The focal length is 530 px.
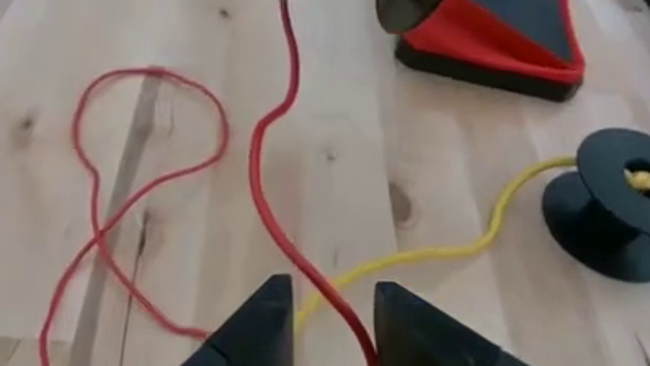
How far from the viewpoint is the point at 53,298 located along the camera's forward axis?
7.86 inches

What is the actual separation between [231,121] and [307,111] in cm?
4.3

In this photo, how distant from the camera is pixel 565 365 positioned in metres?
0.221

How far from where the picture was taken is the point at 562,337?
0.752 feet

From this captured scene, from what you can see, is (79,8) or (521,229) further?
(79,8)

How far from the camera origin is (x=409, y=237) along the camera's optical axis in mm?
249

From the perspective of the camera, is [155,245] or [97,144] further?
[97,144]

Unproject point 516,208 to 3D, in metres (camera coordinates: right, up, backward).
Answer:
(0.096, -0.013, -0.273)

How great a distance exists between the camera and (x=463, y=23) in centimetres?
31.6

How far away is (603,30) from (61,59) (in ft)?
1.205

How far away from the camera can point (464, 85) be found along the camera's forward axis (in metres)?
0.331

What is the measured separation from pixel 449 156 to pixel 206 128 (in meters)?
0.130

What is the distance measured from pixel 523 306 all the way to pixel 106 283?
0.585 feet

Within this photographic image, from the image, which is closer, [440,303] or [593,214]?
[440,303]

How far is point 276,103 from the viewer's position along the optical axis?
0.293 meters

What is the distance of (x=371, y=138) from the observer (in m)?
0.288

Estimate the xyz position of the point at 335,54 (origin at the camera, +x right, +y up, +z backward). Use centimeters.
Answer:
(0.6, 7.8, -33.0)

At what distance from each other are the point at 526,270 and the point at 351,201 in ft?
0.283

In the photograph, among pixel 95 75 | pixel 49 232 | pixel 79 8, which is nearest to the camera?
pixel 49 232

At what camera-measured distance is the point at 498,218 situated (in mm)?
260

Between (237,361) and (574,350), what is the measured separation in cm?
20.2

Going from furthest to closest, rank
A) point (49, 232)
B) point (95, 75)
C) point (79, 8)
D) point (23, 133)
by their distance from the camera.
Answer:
point (79, 8)
point (95, 75)
point (23, 133)
point (49, 232)

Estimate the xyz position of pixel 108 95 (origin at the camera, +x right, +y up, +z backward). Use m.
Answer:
(-0.116, 0.047, -0.277)
